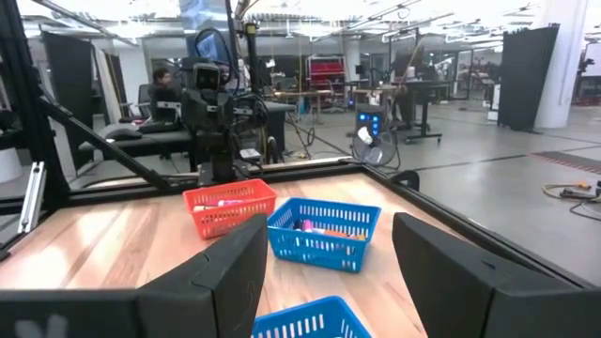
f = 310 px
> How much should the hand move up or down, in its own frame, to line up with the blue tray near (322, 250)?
The up/down move of the end effector in its own frame that lines it up with the blue tray near (322, 250) is 0.185 metres down.
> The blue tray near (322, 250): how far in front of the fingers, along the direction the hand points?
Measured along the approach axis, the fingertips are short of the blue tray near (322, 250) by 0.246 metres.
